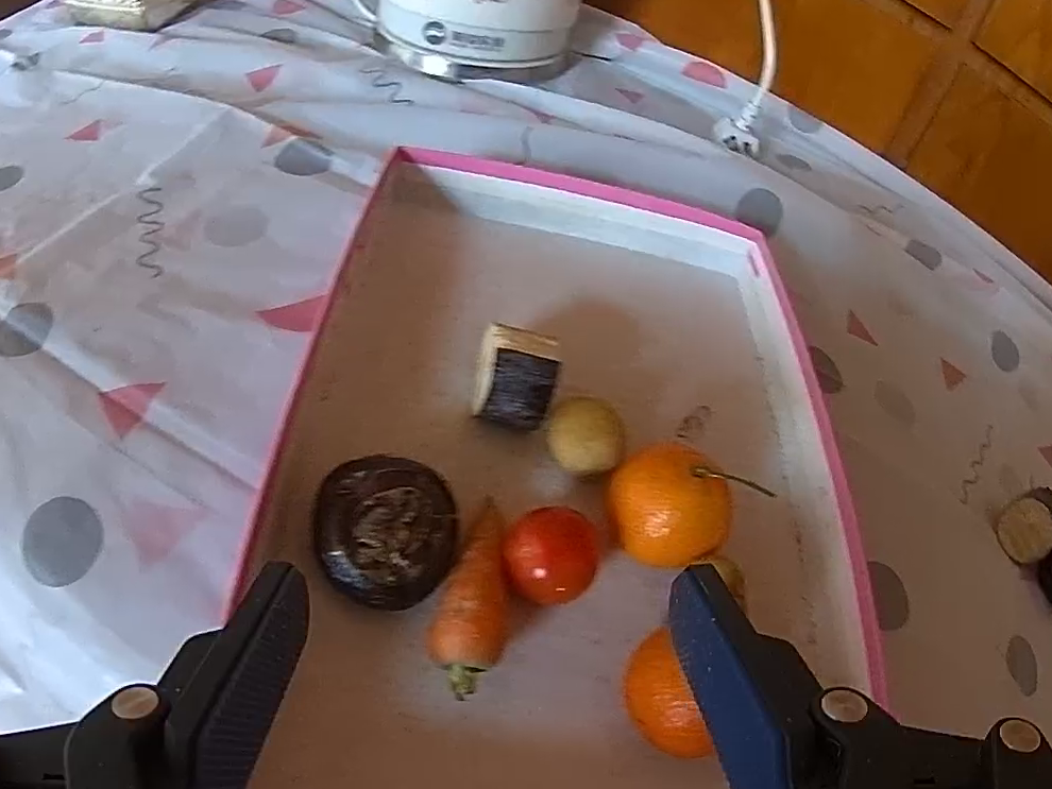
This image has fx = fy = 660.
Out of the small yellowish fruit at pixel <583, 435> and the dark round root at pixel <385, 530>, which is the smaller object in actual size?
The small yellowish fruit
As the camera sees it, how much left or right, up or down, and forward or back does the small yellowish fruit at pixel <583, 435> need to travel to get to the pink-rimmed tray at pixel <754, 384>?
Right by 86 millimeters, up by 18 millimeters, forward by 61 millimeters
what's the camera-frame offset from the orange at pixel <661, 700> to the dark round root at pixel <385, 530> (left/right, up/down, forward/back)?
Left by 72 millimeters, up by 41 millimeters, forward by 23 millimeters
